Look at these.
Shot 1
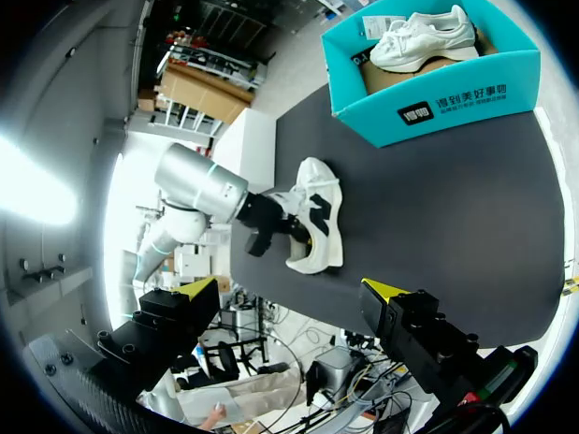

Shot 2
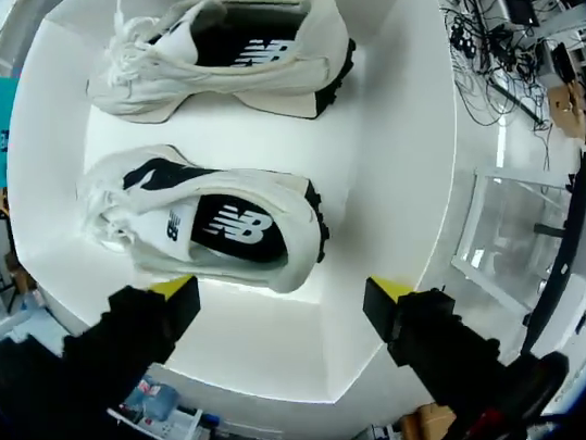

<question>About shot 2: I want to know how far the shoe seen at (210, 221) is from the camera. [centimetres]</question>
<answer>I'd say 19.2 centimeters.</answer>
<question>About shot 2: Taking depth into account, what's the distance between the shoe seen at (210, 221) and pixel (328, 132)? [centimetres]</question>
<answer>14.0 centimeters</answer>
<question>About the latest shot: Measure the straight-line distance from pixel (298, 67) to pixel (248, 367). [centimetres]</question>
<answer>The distance is about 21.7 centimeters.</answer>
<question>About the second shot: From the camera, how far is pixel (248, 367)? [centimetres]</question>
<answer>It's roughly 15.0 centimeters from the lens.</answer>
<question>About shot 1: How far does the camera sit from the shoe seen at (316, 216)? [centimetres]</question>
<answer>42.1 centimeters or so.</answer>
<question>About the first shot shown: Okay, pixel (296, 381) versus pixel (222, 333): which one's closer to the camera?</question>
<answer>Pixel (296, 381) is closest.</answer>
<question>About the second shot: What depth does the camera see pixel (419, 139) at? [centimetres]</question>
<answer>It's roughly 10.7 centimeters from the lens.</answer>
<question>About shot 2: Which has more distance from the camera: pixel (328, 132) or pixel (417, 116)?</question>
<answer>Pixel (328, 132) is the more distant one.</answer>
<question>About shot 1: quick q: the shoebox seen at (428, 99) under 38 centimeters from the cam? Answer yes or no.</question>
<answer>Yes</answer>
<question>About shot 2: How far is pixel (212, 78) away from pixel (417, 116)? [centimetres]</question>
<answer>Around 13.0 centimeters, point to point.</answer>
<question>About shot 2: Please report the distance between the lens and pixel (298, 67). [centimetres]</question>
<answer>Close to 12.1 centimeters.</answer>
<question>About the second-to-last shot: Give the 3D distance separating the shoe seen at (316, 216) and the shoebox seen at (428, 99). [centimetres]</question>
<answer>Best guess: 31.7 centimeters.</answer>
